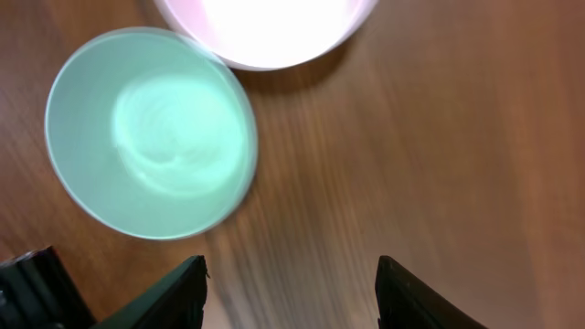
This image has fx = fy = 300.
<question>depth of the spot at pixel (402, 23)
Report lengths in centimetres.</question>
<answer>20.3</answer>
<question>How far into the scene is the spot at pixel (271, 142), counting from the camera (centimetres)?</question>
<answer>22.0</answer>
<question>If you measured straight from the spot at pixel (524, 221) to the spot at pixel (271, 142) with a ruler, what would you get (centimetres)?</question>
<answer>20.6</answer>
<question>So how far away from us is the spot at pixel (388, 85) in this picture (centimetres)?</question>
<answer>21.1</answer>
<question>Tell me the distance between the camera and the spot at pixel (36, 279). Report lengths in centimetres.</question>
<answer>23.5</answer>
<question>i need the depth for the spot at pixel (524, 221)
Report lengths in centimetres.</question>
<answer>23.0</answer>
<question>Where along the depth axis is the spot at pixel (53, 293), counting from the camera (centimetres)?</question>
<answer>23.8</answer>
